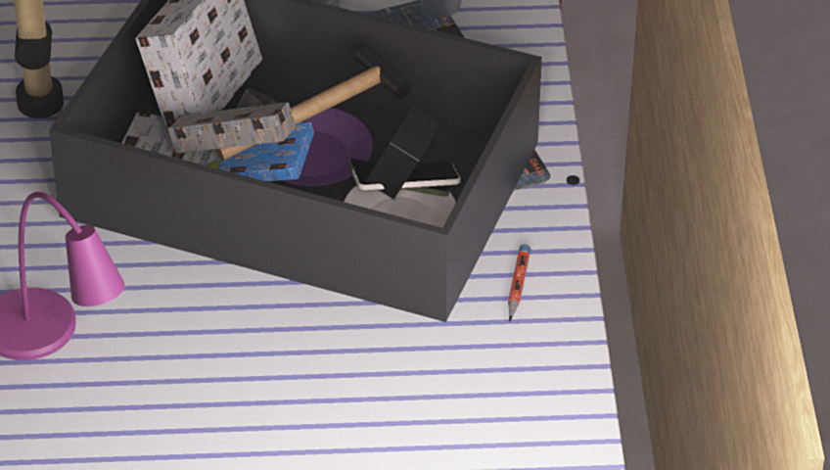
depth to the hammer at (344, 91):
3.96 m
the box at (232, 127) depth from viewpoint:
3.85 m
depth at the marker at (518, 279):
3.87 m
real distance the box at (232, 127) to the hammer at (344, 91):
0.20 m
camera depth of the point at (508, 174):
3.97 m
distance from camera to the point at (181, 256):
3.93 m
